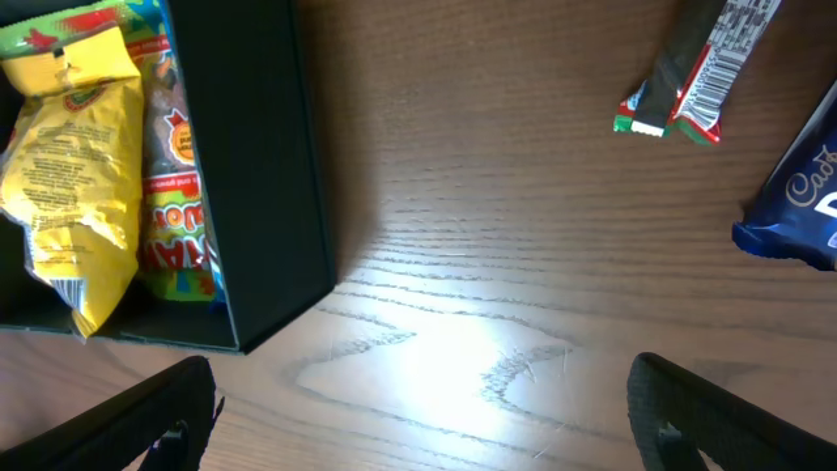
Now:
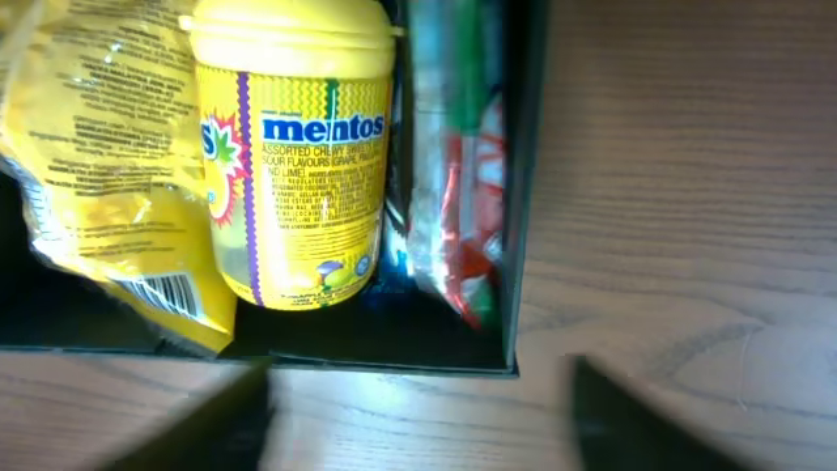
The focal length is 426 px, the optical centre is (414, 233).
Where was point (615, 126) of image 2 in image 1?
[392, 171]
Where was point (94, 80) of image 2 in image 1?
[36, 169]
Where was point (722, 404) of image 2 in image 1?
[556, 430]
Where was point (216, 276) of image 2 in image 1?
[102, 282]
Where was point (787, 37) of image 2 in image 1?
[500, 91]
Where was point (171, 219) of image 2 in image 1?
[83, 244]
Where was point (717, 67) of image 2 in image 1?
[454, 119]
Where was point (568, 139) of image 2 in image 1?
[362, 184]
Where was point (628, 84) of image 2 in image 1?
[393, 139]
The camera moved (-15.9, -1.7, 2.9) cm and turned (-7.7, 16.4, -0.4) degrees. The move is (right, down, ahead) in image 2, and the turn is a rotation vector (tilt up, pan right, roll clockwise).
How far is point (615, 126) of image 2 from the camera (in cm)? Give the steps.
Match in image 1: (392, 171)
Lens distortion: small
With the camera's turn undone = (392, 171) rotated by (7.7, -16.4, 0.4) degrees = (262, 104)
Disparity in x = 262 - 615 = -353 px
Pixels from centre = 262 - 414 = -152 px
Depth = (focal length * move right - pixels from centre * move ahead) / disparity = (426 * (-15.9) - (-152) * 2.9) / (-353) = (-6773.4 - (-440.8)) / (-353) = -6332.6 / (-353) = 17.9 cm
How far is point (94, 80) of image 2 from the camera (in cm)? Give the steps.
Match in image 1: (36, 169)
Lens distortion: small
With the camera's turn undone = (36, 169) rotated by (7.7, -16.4, 0.4) degrees = (-292, 63)
Disparity in x = -292 - 94 = -386 px
Pixels from centre = -292 - 414 = -706 px
Depth = (focal length * move right - pixels from centre * move ahead) / disparity = (426 * (-15.9) - (-706) * 2.9) / (-386) = (-6773.4 - (-2047.4)) / (-386) = -4726 / (-386) = 12.2 cm
